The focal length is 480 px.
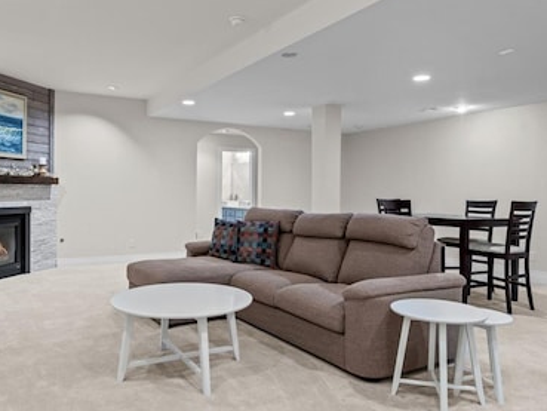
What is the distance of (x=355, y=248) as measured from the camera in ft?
12.6

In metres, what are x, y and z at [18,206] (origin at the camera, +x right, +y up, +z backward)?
(-3.28, -0.02, -5.93)

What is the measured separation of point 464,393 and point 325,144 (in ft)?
13.0

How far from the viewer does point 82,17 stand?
3.90 meters

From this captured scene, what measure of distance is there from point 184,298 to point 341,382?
1.03 m

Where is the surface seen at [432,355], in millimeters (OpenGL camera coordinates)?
(883, -840, -2856)

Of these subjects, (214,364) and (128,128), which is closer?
(214,364)

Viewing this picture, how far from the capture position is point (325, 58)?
428 centimetres

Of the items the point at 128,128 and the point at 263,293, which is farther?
the point at 128,128

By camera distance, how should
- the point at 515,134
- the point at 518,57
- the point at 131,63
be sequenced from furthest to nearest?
the point at 515,134 → the point at 131,63 → the point at 518,57

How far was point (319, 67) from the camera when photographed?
4582 millimetres

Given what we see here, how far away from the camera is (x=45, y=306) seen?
444 cm

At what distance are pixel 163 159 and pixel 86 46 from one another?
3.10m

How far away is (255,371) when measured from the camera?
2957 millimetres

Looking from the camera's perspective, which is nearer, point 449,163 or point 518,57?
point 518,57

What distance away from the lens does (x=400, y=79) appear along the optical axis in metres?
5.16

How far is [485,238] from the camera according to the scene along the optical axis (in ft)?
23.1

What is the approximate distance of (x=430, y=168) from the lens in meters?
8.05

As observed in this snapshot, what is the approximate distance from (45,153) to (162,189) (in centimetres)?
190

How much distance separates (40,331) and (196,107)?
12.9 feet

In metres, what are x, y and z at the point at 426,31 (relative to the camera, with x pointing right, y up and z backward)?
(1.13, 1.31, -3.67)

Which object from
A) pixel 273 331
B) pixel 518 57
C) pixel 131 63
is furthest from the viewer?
pixel 131 63

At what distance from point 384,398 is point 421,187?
19.7 ft
